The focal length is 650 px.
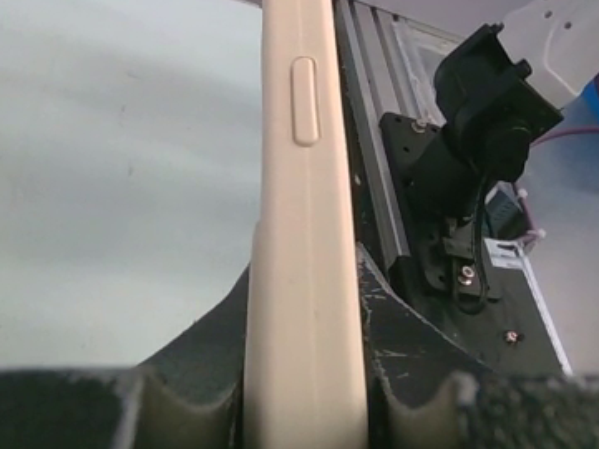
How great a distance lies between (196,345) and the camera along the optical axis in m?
0.087

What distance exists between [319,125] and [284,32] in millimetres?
20

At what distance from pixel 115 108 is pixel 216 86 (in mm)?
98

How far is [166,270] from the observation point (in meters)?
0.403

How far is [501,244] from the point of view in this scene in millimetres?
549

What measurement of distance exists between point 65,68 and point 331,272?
46.6 centimetres

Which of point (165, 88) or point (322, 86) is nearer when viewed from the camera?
point (322, 86)

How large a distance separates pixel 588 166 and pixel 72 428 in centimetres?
75.1

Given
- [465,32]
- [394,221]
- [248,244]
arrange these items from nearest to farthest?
[248,244] → [394,221] → [465,32]

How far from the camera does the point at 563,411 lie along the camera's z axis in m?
0.034

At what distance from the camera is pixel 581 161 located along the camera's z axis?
70.7cm

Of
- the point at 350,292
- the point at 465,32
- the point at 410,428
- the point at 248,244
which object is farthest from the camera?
the point at 465,32

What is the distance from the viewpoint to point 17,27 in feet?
1.611

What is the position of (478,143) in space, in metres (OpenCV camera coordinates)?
(0.128, -0.058, 0.455)

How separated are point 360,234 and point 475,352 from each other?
0.389 ft

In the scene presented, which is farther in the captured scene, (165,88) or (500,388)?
(165,88)

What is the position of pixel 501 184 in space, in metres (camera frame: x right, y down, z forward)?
(0.181, -0.036, 0.572)

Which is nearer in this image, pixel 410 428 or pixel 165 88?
pixel 410 428

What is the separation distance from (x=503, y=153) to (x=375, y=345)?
1.285 ft

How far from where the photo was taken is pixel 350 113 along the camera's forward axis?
1.983 feet

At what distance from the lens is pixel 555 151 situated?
697mm

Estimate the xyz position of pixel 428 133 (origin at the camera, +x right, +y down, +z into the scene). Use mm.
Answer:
(120, -85, 595)

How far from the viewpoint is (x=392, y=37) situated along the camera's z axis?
0.715 metres
